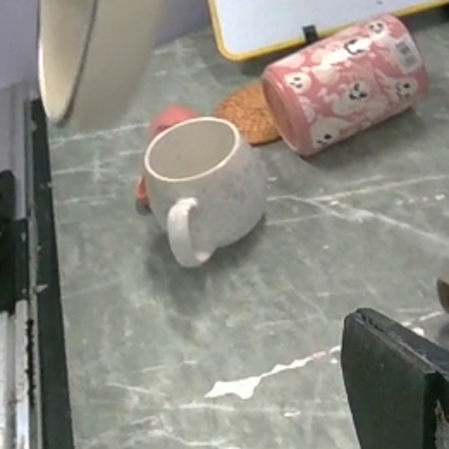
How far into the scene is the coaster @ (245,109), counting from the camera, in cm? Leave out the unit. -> 68.5
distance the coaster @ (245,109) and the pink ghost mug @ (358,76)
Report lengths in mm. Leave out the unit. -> 152
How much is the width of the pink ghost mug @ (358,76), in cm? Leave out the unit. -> 8.3
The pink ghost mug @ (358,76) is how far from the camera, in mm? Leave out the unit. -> 554
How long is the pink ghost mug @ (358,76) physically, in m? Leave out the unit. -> 0.129
